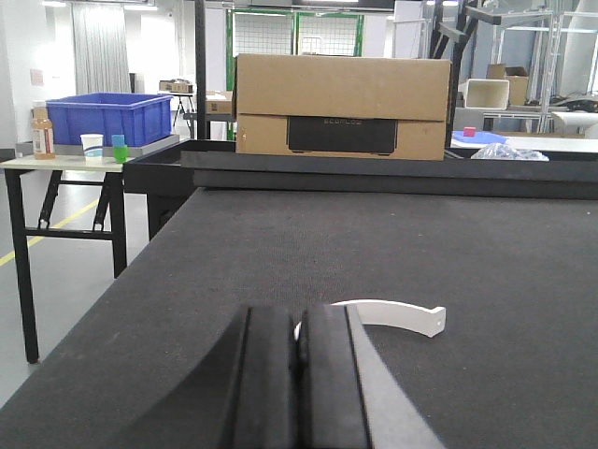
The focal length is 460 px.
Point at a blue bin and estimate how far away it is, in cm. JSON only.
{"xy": [107, 116], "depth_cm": 158.9}
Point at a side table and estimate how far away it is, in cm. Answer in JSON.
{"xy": [56, 160], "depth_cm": 151.8}
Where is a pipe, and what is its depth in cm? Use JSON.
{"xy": [391, 311], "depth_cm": 46.4}
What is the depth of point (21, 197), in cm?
150.7
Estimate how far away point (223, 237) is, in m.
0.717
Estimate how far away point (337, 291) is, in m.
0.537
